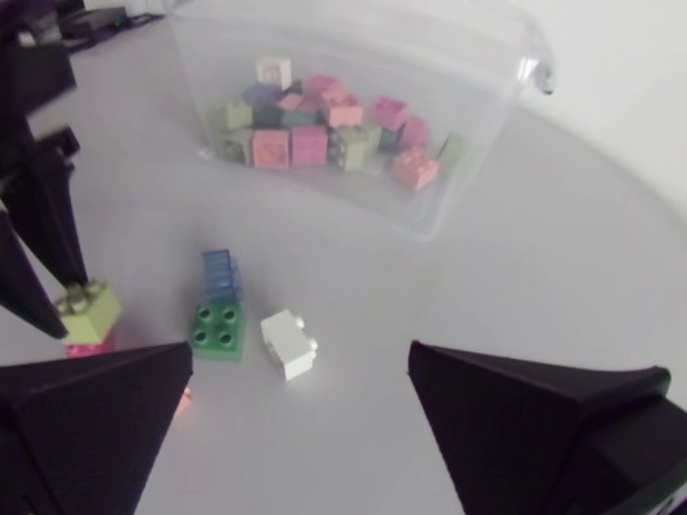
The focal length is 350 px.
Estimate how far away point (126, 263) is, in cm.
26.5
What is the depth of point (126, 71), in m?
0.492
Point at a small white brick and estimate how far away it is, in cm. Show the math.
Position in the image: (293, 344)
Opposite edges: (271, 353), (305, 334)
Apparent size = √((305 - 271)² + (353 - 334)²) = 39 px
Actual size ≈ 2.3 cm
Distance = focal length · actual size / apparent size = 350 · 2.3 / 39 = 20.6 cm
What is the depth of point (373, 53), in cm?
16.4
